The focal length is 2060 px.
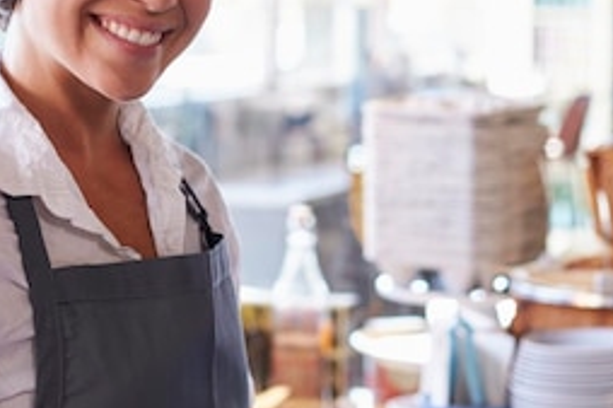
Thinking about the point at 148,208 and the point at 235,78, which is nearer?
the point at 148,208

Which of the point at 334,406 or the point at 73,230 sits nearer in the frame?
the point at 73,230

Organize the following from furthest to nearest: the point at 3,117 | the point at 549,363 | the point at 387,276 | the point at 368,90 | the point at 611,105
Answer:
the point at 611,105 > the point at 368,90 > the point at 387,276 > the point at 549,363 > the point at 3,117

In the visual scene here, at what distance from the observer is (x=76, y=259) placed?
76.1 inches

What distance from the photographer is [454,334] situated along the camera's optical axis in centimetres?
295

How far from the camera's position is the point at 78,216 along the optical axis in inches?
76.2

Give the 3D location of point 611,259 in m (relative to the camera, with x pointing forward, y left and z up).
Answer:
(3.36, -0.50, -0.09)

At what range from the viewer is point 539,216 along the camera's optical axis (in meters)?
3.39

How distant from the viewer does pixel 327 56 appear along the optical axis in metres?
9.43

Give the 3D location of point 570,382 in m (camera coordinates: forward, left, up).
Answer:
(2.84, -0.36, -0.25)

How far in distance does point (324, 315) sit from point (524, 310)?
568 millimetres

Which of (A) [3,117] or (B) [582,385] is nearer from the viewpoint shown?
(A) [3,117]

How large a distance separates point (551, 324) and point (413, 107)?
47cm

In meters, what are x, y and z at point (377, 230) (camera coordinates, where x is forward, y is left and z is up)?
(3.31, -0.11, -0.04)

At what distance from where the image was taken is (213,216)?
2.15 metres

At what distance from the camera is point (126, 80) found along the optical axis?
1.84 m

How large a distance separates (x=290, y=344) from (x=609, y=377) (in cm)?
82

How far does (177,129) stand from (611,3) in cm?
355

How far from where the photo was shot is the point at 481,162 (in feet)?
10.6

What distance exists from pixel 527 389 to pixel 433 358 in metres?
0.19

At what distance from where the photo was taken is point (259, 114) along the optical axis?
8380 mm

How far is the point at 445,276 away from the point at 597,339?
398 mm

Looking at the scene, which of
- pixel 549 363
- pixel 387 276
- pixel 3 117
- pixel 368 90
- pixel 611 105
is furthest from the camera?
pixel 611 105
